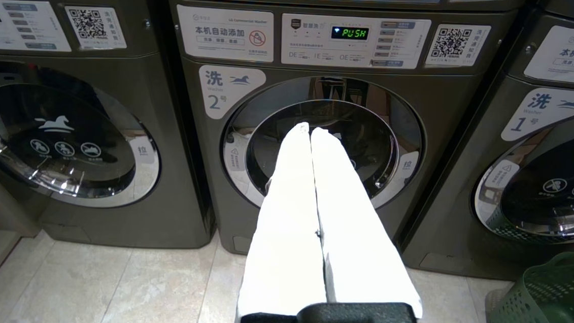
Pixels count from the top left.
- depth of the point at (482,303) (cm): 123.2
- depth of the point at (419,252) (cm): 122.1
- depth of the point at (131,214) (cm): 114.5
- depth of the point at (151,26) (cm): 68.9
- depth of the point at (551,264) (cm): 102.5
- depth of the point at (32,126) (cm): 88.5
